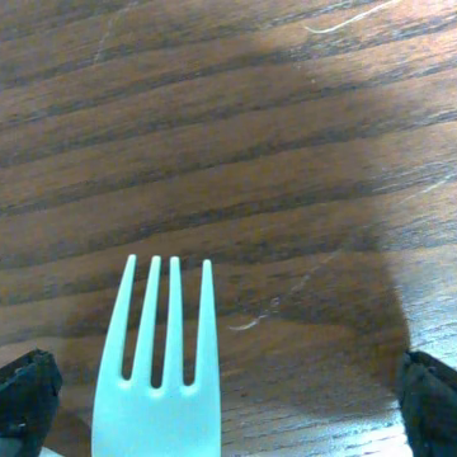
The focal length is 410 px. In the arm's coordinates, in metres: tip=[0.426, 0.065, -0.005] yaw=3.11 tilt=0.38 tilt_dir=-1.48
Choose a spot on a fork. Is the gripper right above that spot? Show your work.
Fork: at (152, 420)
Spot straight below the gripper: (219, 369)
Gap right in the picture ≈ -0.015 m
Gap up in the picture ≈ -0.009 m
Picture right, in the arm's axes = (cos(yaw), sin(yaw)) = (cos(3.11), sin(3.11)) = (-1.000, 0.032)
Picture up, in the arm's axes = (-sin(yaw), cos(yaw)) = (-0.032, -1.000)
Move = gap right · picture right + gap up · picture up = -0.015 · (-1.000, 0.032) + (-0.009) · (-0.032, -1.000) = (0.015, 0.009) m
New position = tip + move = (0.426, 0.065) + (0.015, 0.009) = (0.441, 0.074) m
Distance to move = √(0.015² + 0.009²) = 0.017 m
Lined up (within 0.02 m)? 0.017 < 0.02, so yes
